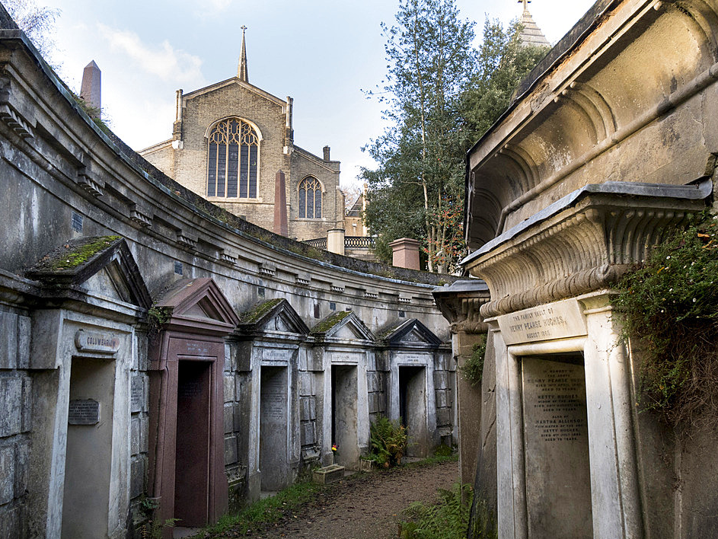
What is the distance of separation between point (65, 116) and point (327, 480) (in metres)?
8.95

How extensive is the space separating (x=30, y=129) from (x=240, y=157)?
108ft

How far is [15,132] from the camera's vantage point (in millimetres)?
4572

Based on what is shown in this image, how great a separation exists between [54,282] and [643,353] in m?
4.61

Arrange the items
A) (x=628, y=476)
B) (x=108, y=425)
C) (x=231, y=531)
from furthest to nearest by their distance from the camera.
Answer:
(x=231, y=531), (x=108, y=425), (x=628, y=476)

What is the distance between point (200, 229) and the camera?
8.60 metres

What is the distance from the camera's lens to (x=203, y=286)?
8.14 metres

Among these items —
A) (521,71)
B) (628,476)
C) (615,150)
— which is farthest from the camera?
(521,71)

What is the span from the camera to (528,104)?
4559 millimetres

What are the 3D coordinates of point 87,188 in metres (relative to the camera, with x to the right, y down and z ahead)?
(-2.82, -0.84, 5.88)

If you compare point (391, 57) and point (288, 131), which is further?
point (288, 131)

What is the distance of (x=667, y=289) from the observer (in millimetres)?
3015

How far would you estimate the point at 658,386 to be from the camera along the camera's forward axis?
316 cm

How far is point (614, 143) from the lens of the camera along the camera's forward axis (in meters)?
4.12

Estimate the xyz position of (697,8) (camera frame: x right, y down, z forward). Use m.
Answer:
(1.89, -1.46, 3.17)

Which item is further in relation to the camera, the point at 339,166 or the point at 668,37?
the point at 339,166

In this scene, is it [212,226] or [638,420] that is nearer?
[638,420]

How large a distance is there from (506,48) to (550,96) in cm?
2189

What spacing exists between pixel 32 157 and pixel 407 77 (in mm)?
21389

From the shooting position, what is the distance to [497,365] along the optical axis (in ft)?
17.1

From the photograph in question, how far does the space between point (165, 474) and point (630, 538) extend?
5900mm

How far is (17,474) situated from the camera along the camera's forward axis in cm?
467

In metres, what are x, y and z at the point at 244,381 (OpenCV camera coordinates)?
(-2.02, 1.97, 10.01)
